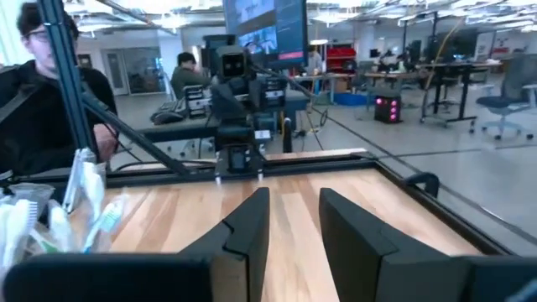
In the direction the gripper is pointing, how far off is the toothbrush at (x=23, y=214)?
10.0 centimeters

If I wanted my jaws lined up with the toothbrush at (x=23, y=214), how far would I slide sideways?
21.9 centimeters to the left

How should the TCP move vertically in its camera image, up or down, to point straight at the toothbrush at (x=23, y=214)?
down

